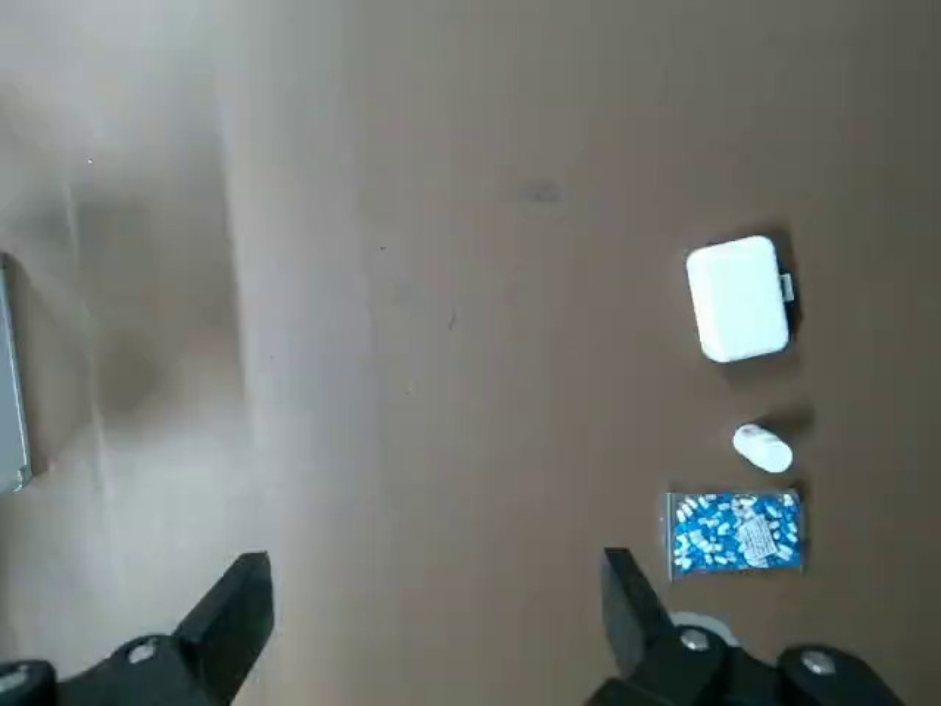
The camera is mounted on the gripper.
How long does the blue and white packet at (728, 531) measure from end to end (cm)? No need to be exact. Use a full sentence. The true length of the blue and white packet at (728, 531), not its pixel size, is 13 cm.
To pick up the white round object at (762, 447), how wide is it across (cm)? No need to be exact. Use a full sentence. The physical width of the white round object at (762, 447) comes out to 3 cm.
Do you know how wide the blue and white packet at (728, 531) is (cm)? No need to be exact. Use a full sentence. The blue and white packet at (728, 531) has a width of 8 cm.
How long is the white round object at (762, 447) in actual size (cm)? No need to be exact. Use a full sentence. The length of the white round object at (762, 447) is about 6 cm.
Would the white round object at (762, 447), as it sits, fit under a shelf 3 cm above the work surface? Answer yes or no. no
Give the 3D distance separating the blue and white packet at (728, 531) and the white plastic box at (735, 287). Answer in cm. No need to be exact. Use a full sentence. The distance of the blue and white packet at (728, 531) from the white plastic box at (735, 287) is about 24 cm.
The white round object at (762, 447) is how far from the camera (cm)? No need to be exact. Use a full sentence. Relative to the camera, the white round object at (762, 447) sits at a depth of 52 cm.
